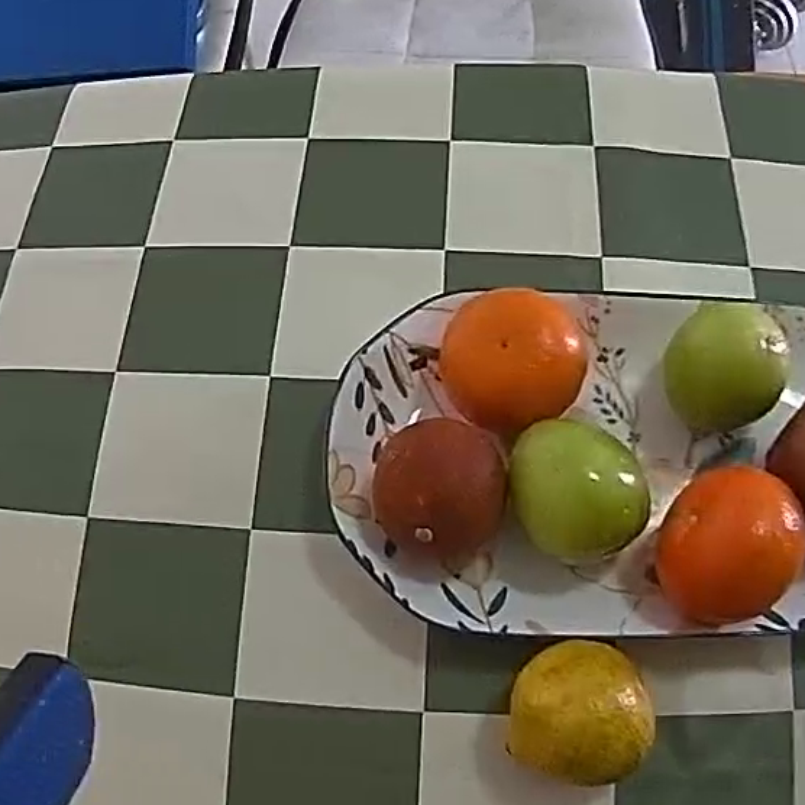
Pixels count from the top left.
> Say someone nudges the green fruit at 579,492 straight away from the middle of the picture. Would it slide right or left?
right
> Counting pixel columns from the left edge, does the green fruit at 579,492 come after the middle column?
yes
